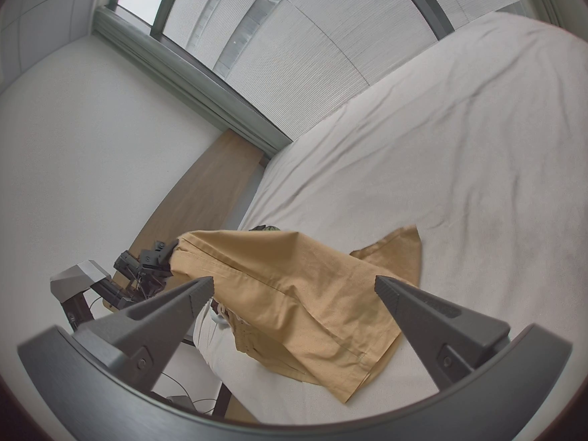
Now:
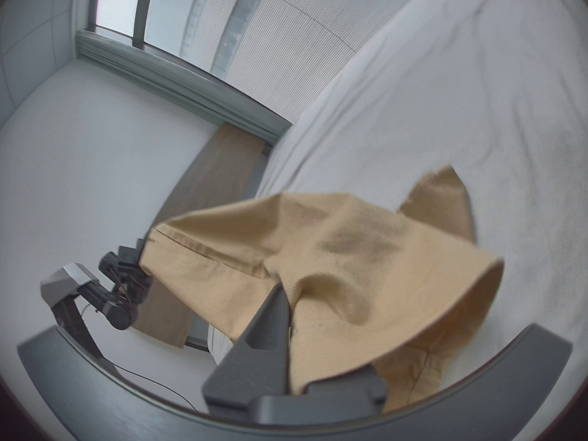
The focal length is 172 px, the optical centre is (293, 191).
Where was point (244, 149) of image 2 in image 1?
[243, 158]
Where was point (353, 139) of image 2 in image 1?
[349, 181]
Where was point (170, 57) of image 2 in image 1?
[183, 53]
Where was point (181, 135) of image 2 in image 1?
[184, 135]
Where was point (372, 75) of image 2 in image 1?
[373, 124]
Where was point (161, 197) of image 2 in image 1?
[159, 193]
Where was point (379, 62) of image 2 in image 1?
[381, 112]
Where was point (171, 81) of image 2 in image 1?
[183, 80]
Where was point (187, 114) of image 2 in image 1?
[193, 113]
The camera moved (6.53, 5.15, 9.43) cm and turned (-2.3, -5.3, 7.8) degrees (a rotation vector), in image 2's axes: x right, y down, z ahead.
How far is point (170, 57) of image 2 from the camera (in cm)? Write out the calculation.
Match in image 1: (183, 53)
Lens distortion: too large to triangulate
Estimated depth ≈ 102.0 cm
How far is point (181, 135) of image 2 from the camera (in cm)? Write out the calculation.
Match in image 1: (184, 135)
Lens distortion: too large to triangulate
Estimated depth ≈ 116.2 cm
